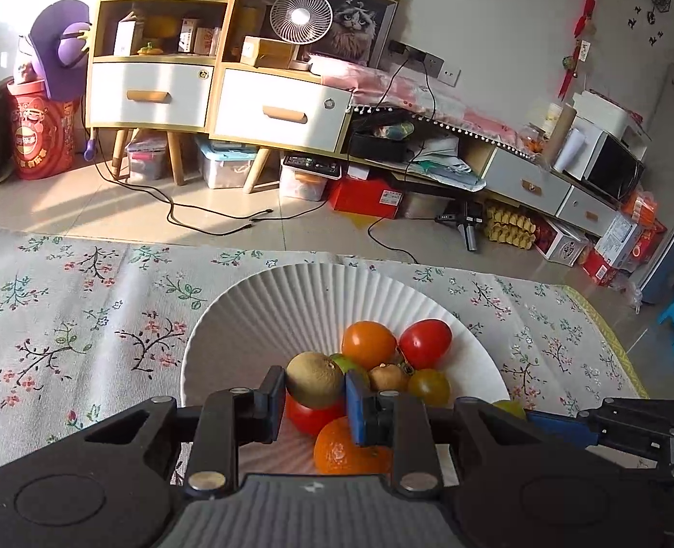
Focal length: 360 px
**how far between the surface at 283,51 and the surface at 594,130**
about 1224 mm

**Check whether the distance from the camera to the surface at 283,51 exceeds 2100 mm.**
no

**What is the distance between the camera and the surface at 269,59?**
about 824 mm

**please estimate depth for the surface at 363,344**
about 224 mm

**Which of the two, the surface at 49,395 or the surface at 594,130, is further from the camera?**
the surface at 594,130

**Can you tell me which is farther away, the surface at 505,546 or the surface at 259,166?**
the surface at 259,166

